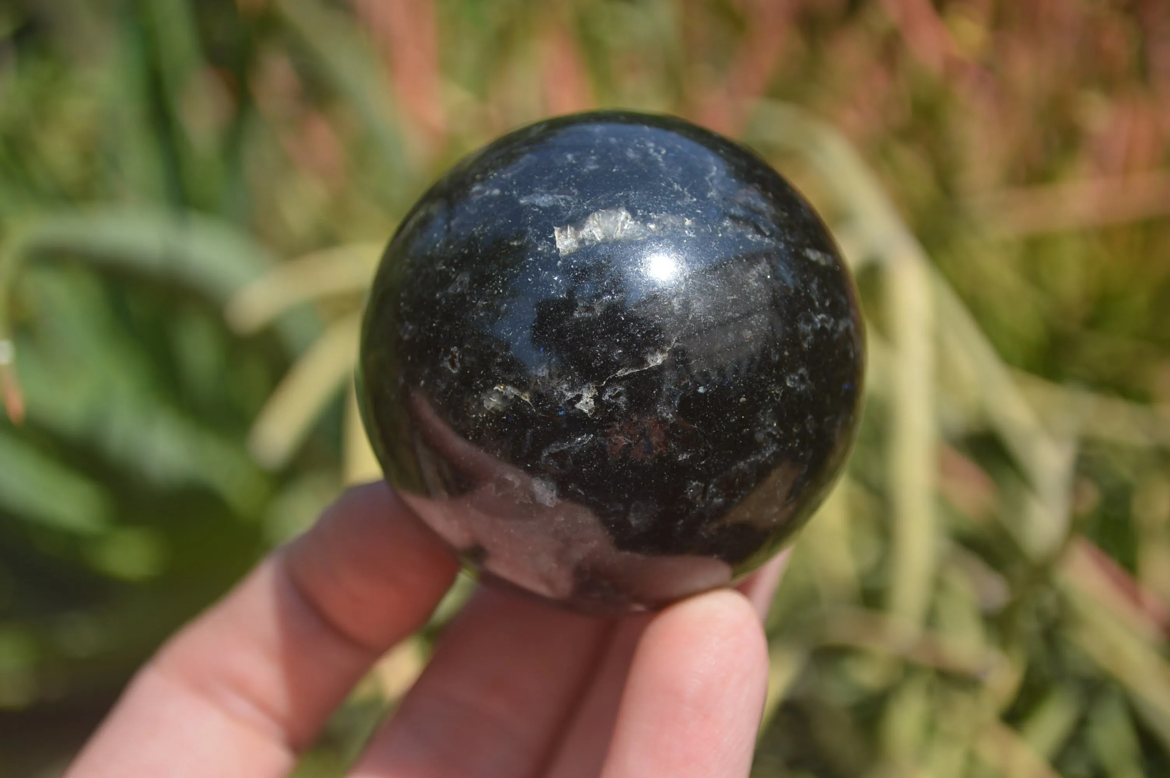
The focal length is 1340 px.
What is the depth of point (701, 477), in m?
0.154
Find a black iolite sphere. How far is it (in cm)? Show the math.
Pixel: (611, 361)
Endpoints: (361, 340), (860, 382)
Apparent size = sqrt((860 - 361)**2 + (382 - 340)**2) = 501 px
Actual size ~ 5.8 cm
Depth = focal length * actual size / apparent size = 1340 * 5.8 / 501 = 15.5 cm
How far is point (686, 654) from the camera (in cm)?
16.4
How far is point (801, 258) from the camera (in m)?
0.161
